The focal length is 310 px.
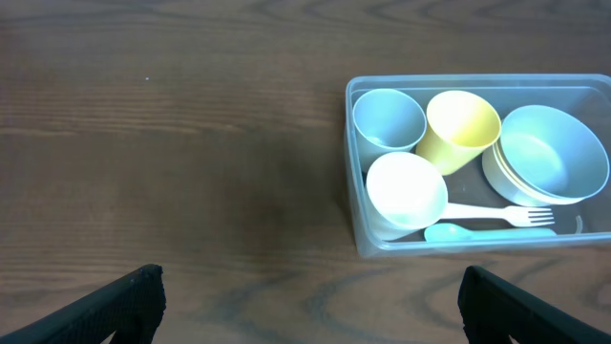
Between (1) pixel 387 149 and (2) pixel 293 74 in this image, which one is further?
(2) pixel 293 74

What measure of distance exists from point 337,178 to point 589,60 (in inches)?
18.76

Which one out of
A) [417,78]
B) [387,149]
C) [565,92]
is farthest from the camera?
[565,92]

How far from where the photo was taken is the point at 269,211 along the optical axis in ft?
1.189

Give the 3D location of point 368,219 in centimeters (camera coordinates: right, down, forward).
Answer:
(5.1, 3.9, 26.3)

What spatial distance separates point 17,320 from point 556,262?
572 mm

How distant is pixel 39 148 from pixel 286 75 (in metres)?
0.333

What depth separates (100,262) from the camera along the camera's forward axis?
32.8cm

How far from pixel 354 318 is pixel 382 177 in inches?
5.85

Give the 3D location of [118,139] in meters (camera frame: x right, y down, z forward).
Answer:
(-0.242, -0.042, 0.395)

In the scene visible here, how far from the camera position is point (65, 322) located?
6.0 cm

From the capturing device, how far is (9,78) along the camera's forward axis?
0.430 m

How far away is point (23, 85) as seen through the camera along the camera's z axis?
426 millimetres

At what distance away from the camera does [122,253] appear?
1.094 feet

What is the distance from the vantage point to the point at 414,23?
516 mm

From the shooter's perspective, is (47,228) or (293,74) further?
(293,74)

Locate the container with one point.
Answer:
[355,215]

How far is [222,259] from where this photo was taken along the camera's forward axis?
0.336 meters
